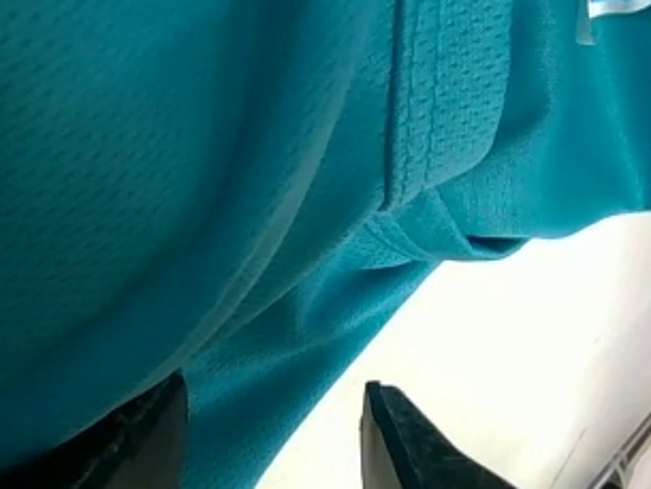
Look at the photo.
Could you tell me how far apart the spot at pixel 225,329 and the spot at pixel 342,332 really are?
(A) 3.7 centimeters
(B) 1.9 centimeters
A

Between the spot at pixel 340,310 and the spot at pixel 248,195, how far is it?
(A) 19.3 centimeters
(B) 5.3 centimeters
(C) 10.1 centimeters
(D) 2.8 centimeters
B

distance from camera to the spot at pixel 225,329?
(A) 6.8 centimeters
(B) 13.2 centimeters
B

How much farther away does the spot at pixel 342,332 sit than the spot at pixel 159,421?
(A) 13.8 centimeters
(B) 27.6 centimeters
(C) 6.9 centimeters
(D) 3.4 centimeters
D

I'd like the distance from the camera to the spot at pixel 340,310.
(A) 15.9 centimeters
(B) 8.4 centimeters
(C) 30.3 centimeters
A

